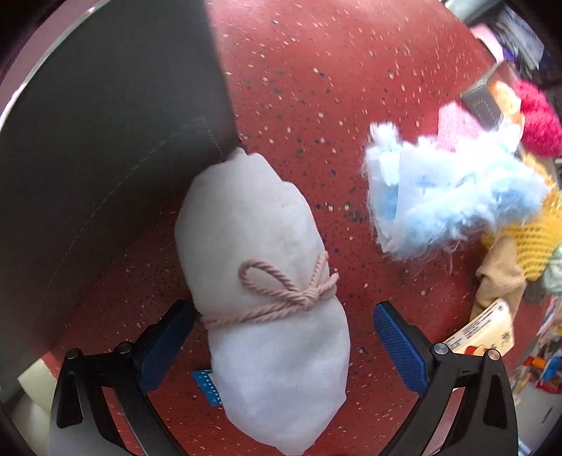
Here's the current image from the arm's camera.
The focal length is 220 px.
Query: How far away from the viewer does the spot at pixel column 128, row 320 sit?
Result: 4.0 in.
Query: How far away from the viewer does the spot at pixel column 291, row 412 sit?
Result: 2.9 in.
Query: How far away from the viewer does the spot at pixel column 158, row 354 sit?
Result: 2.6 in.
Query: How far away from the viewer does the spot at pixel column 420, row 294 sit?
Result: 4.4 in.
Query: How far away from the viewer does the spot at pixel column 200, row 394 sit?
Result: 4.1 in.
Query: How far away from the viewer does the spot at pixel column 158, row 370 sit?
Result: 2.5 in.
